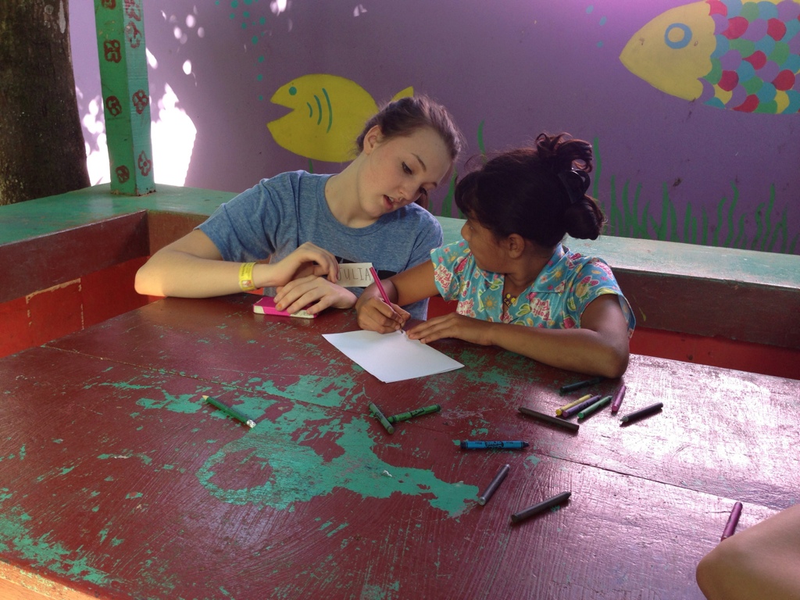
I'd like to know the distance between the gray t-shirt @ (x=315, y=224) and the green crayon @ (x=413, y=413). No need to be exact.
Approximately 0.8 meters.
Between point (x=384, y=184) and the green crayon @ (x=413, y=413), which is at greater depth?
Point (x=384, y=184), it's more distant.
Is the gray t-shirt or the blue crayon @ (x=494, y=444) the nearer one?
Pretty sure it's the blue crayon.
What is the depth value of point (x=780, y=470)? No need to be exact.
Estimated at 1.3 meters.
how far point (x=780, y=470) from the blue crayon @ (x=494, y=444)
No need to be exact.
It's about 0.4 meters.
